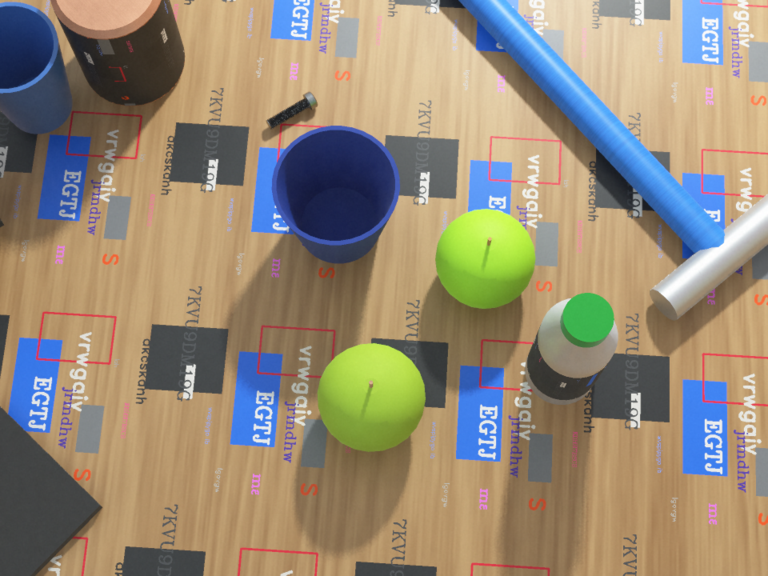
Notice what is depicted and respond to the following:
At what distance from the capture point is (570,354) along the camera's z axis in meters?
0.806

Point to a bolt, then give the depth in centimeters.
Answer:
(293, 110), 95.9 centimeters

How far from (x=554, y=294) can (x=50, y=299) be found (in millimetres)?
347

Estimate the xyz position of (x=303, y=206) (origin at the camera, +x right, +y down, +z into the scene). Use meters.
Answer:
(-0.056, -0.057, 0.938)

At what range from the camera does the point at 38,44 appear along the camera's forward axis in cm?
93.2

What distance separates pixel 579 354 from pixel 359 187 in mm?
219

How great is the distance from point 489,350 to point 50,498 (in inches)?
12.04

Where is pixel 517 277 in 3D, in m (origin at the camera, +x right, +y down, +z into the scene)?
(0.087, -0.007, 0.878)

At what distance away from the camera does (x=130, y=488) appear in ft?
2.912

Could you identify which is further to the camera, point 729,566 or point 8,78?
point 8,78

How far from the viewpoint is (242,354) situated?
0.915 metres

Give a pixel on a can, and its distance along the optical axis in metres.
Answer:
(124, 46), 0.881 metres

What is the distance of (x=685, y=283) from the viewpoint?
0.902m

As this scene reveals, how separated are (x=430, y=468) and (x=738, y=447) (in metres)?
0.206

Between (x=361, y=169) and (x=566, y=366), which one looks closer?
(x=566, y=366)

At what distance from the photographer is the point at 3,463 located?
88.3cm

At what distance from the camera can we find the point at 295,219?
0.918 metres

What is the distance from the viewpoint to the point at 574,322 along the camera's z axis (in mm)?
786
